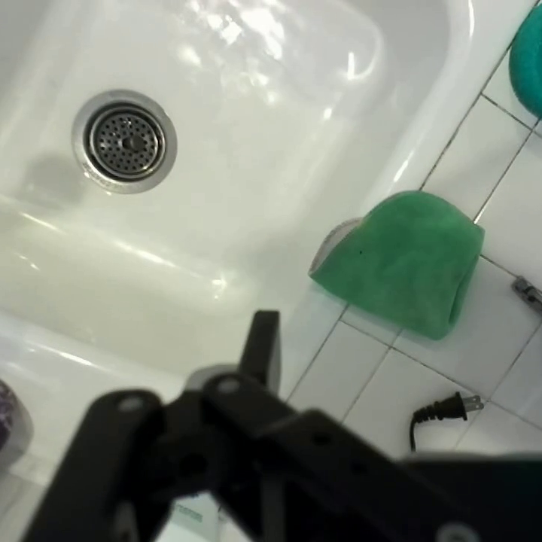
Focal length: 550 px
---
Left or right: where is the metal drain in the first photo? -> left
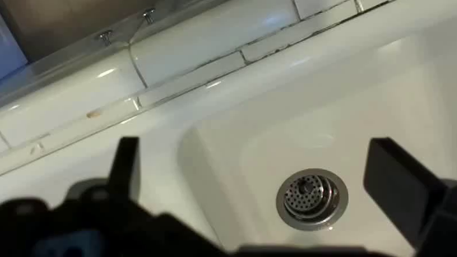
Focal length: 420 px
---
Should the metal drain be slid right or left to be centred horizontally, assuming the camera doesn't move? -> left
